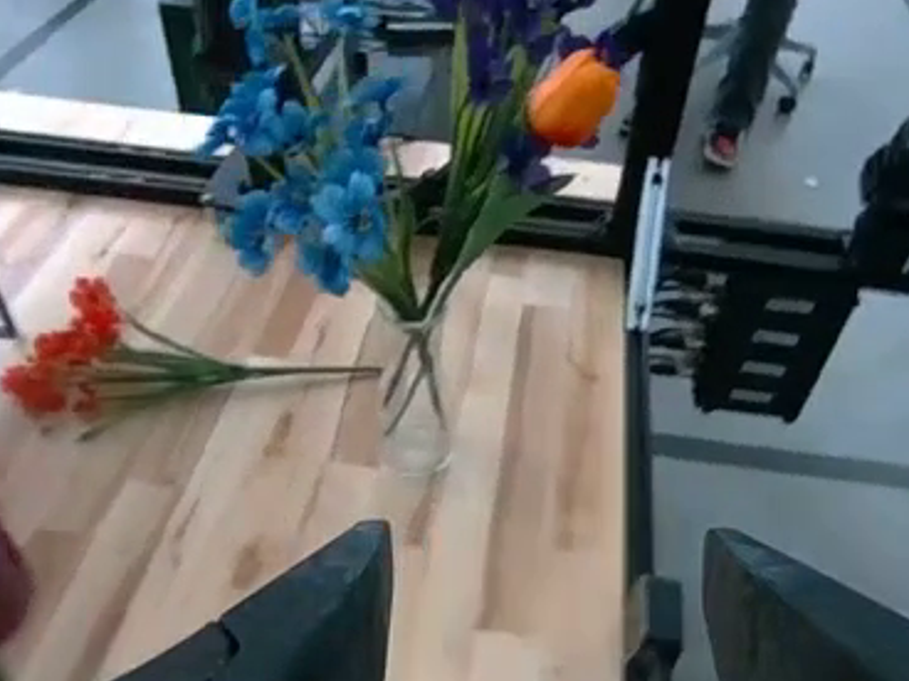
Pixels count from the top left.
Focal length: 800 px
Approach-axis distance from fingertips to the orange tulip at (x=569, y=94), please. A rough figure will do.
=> 31 cm
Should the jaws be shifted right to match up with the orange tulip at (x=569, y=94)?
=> Yes
